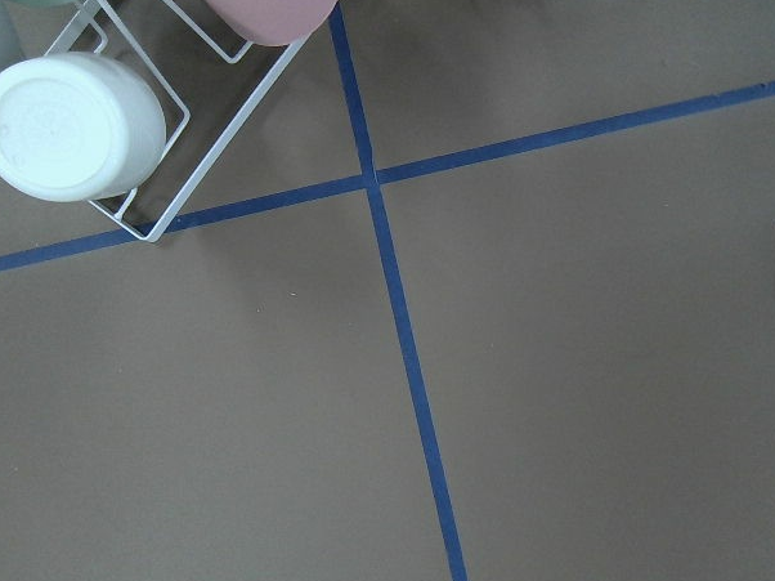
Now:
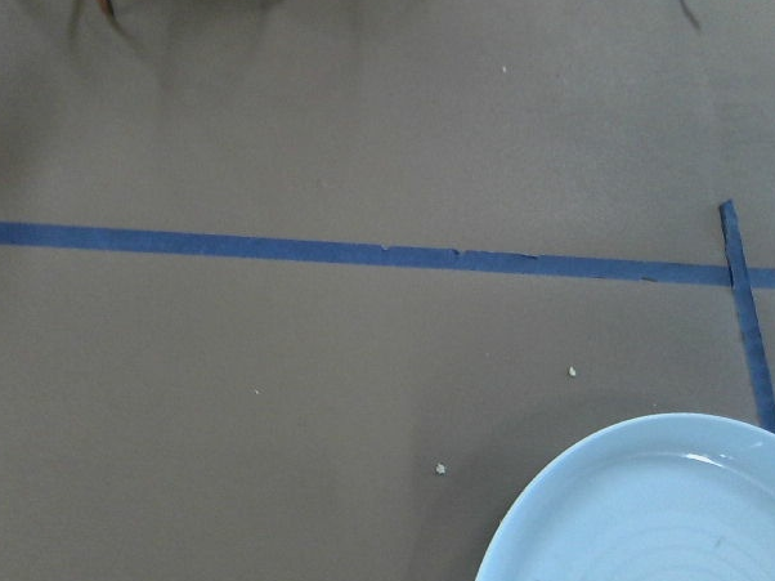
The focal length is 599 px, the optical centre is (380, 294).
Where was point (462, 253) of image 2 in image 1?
[767, 85]
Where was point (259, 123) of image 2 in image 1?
[613, 29]
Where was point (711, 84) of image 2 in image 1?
out of view
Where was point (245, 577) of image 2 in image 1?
[688, 301]
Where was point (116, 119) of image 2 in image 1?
[525, 55]
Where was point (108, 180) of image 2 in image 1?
[537, 99]
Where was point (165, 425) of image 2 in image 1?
[621, 235]
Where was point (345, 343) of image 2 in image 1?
[708, 163]
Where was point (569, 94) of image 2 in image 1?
out of view
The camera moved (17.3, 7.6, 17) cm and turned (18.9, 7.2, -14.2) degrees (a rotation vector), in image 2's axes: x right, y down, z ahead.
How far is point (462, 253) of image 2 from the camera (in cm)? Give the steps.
In image 1: (767, 85)
Lens distortion: small
Without the rotation = (767, 85) rotated by (-18.9, -7.2, 14.2) degrees = (670, 377)
Shift in x = 670 - 462 = 208 px
Pixels from centre = 670 - 380 = 290 px
Depth = (focal length * move right - pixels from centre * move ahead) / shift = (599 * 17.3 - 290 * 17) / 208 = (10362.7 - 4930) / 208 = 5432.7 / 208 = 26.1 cm
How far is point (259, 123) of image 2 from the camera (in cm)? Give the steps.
In image 1: (613, 29)
Lens distortion: small
Without the rotation = (613, 29) rotated by (-18.9, -7.2, 14.2) degrees = (546, 294)
Shift in x = 546 - 259 = 287 px
Pixels from centre = 546 - 380 = 166 px
Depth = (focal length * move right - pixels from centre * move ahead) / shift = (599 * 17.3 - 166 * 17) / 287 = (10362.7 - 2822) / 287 = 7540.7 / 287 = 26.3 cm
